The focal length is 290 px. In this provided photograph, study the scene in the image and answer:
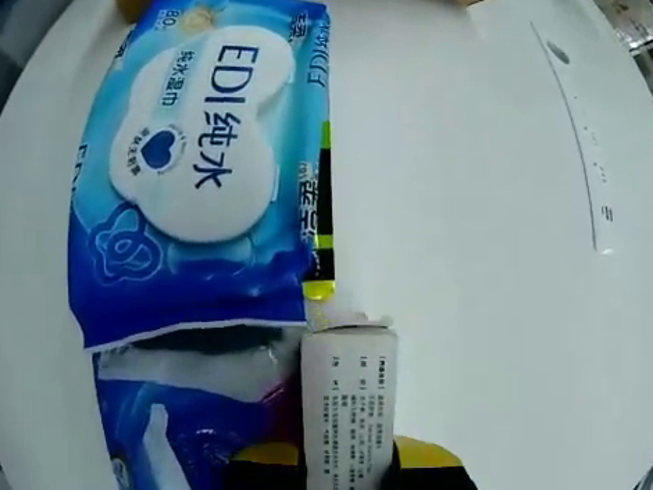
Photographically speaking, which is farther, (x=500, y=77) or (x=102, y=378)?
(x=500, y=77)

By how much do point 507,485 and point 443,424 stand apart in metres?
0.105

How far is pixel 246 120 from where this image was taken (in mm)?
107

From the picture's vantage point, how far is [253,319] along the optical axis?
94 mm

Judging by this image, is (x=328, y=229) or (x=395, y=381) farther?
(x=328, y=229)

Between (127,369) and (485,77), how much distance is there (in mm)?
278

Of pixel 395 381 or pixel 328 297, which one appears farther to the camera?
pixel 328 297

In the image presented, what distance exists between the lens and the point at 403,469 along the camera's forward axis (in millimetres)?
65

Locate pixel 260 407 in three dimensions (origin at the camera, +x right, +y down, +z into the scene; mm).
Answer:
(-24, 55, 88)

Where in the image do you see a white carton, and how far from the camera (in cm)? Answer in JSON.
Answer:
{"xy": [348, 462], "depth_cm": 7.2}

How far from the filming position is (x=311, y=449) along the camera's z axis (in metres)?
0.073

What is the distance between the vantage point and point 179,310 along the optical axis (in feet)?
0.304

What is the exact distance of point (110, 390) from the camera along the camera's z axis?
77 mm

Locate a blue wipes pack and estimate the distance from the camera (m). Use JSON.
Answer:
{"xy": [203, 171], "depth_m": 0.101}

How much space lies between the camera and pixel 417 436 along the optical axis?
13.3 cm

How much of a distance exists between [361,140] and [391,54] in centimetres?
7.9

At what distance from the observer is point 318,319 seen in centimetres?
13.6

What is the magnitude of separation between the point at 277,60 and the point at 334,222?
0.085m

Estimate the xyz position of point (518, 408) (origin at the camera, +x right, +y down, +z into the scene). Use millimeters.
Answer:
(131, 106, 144)
